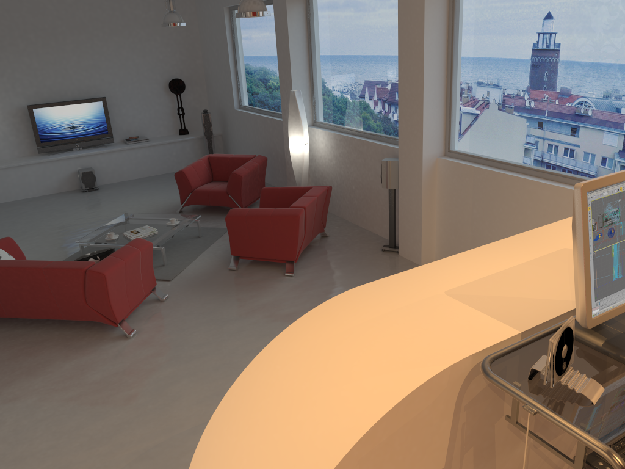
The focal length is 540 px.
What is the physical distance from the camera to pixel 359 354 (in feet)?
4.89

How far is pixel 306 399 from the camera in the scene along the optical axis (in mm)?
1446

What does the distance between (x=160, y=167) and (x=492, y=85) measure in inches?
293

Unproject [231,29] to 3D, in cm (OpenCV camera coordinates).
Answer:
(-148, -374, 984)

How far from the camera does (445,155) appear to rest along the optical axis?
226 inches

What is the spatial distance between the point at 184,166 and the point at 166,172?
39 cm

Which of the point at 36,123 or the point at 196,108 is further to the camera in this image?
the point at 196,108

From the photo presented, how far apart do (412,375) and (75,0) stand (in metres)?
10.6

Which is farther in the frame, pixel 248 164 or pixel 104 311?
pixel 248 164

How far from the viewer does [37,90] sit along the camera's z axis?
389 inches

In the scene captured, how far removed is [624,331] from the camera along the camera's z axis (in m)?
1.43

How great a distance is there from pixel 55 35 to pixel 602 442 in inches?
430

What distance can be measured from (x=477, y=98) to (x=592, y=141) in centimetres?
126

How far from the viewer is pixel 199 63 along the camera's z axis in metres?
11.2

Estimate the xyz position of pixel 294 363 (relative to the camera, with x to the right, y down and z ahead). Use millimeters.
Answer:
(-52, 372, 1567)

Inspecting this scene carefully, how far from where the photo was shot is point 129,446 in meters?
3.65

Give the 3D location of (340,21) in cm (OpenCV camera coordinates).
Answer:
(35, -272, 690)

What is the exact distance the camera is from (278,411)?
1.47 metres

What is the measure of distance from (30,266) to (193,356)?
1665 millimetres

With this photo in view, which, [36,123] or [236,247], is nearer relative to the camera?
[236,247]

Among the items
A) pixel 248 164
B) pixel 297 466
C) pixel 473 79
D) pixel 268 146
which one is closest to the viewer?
pixel 297 466

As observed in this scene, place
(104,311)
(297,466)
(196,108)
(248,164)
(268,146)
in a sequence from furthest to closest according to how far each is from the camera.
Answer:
(196,108)
(268,146)
(248,164)
(104,311)
(297,466)

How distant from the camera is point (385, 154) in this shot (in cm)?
649
